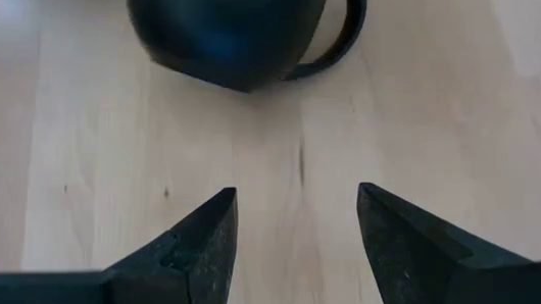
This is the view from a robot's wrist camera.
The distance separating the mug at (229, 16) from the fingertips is 8.8 cm.
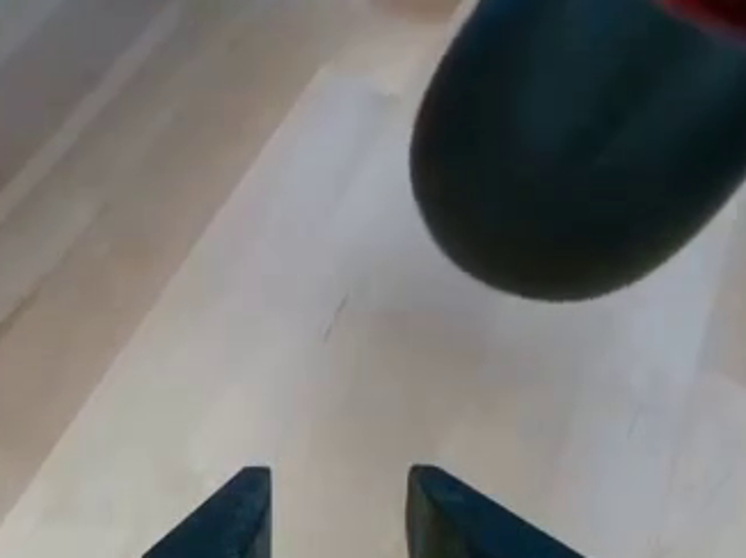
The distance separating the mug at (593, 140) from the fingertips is 14.3 cm.
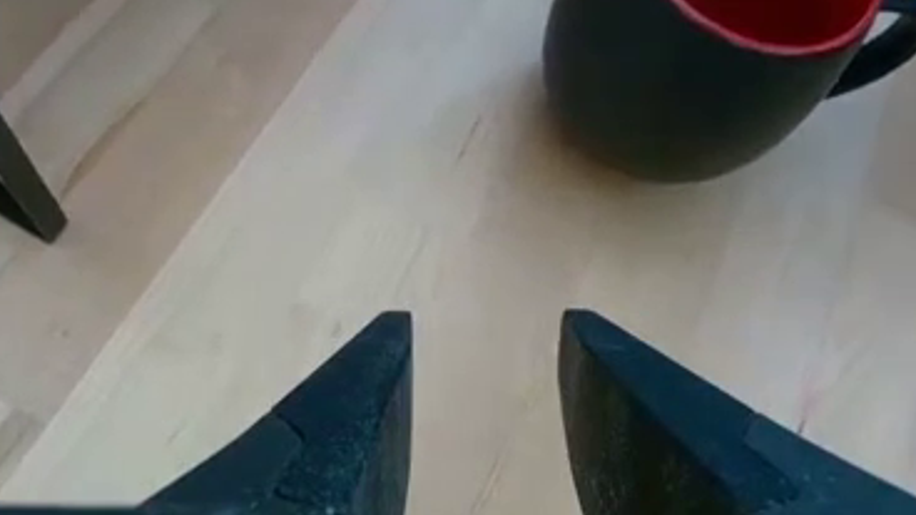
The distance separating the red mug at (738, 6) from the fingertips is 25.4 cm.
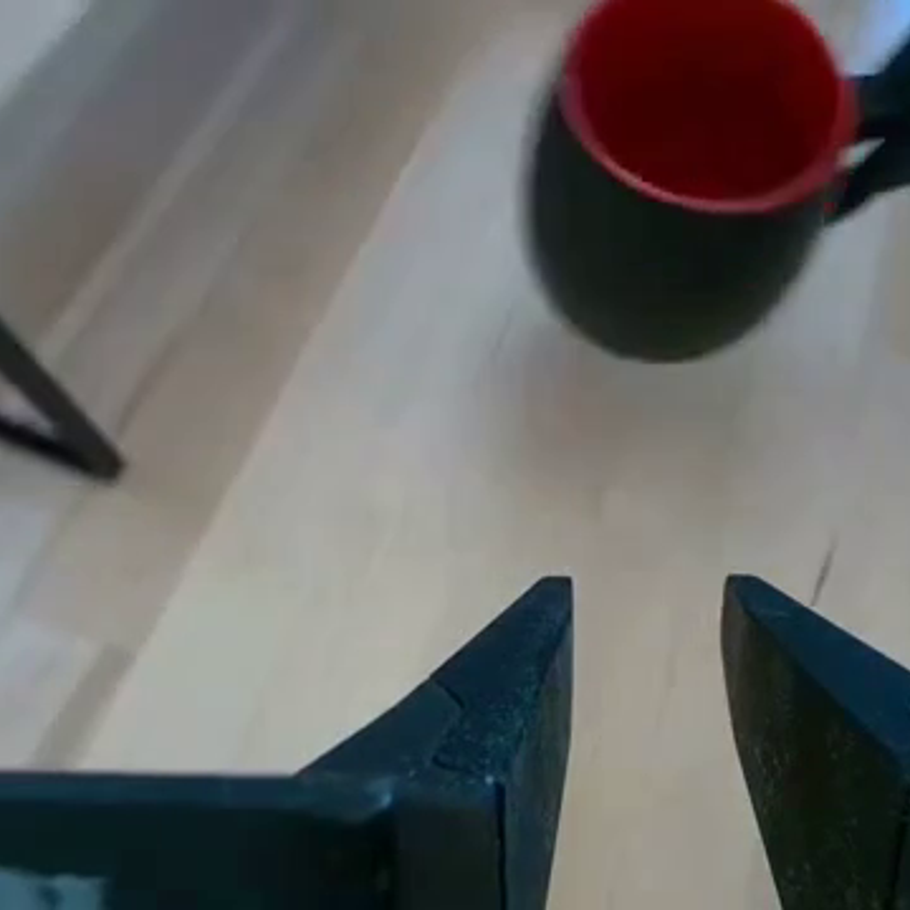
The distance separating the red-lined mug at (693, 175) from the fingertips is 21.8 cm.
